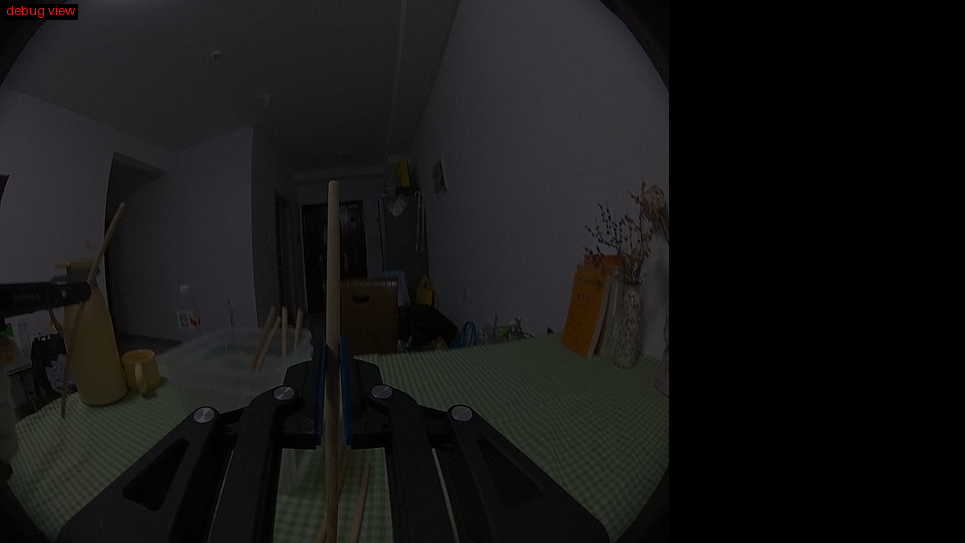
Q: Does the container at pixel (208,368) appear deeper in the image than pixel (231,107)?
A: no
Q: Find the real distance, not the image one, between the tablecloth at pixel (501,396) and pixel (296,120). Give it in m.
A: ~3.24 m
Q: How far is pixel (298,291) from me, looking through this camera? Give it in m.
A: ~4.62 m
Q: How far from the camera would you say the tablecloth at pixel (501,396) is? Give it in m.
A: ~0.37 m
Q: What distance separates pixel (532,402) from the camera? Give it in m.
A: ~0.32 m
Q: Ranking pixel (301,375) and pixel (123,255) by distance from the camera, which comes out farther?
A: pixel (123,255)
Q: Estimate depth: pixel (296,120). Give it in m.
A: ~2.69 m
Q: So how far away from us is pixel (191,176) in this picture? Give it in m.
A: ~2.84 m
